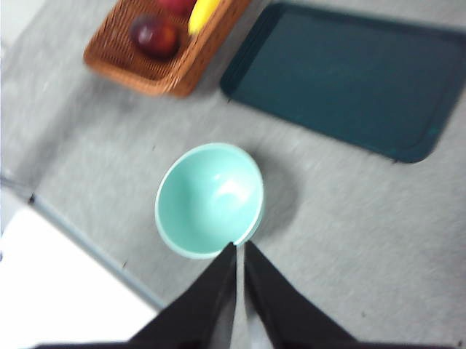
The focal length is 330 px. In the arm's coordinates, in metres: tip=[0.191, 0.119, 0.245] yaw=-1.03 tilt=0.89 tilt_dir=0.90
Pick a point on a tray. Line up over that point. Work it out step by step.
Tray: pixel (341, 75)
Going straight down, the gripper lands at: (331, 300)
Error right in the image ≈ 0.041 m
Error up in the image ≈ 0.243 m
Image right, in the arm's axes = (cos(yaw), sin(yaw)) = (cos(-1.03), sin(-1.03)) = (0.515, -0.857)
Image up, in the arm's axes = (-sin(yaw), cos(yaw)) = (0.857, 0.515)
Move = error right × image right + error up × image up = 0.041 × (0.515, -0.857) + 0.243 × (0.857, 0.515) = (0.229, 0.090) m
Target = tip + move = (0.191, 0.119) + (0.229, 0.090) = (0.420, 0.209) m
Distance to move = √(0.229² + 0.090²) = 0.246 m
Already lined up (within 0.02 m)? 0.246 ≥ 0.02, so no
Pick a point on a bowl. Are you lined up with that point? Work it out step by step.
Bowl: pixel (208, 200)
Going straight down, the gripper lands at: (331, 300)
Error right in the image ≈ -0.129 m
Error up in the image ≈ 0.112 m
Image right, in the arm's axes = (cos(yaw), sin(yaw)) = (cos(-1.03), sin(-1.03)) = (0.515, -0.857)
Image up, in the arm's axes = (-sin(yaw), cos(yaw)) = (0.857, 0.515)
Move = error right × image right + error up × image up = -0.129 × (0.515, -0.857) + 0.112 × (0.857, 0.515) = (0.030, 0.168) m
Target = tip + move = (0.191, 0.119) + (0.030, 0.168) = (0.221, 0.287) m
Distance to move = √(0.030² + 0.168²) = 0.171 m
Lined up (within 0.02 m)? 0.171 ≥ 0.02, so no
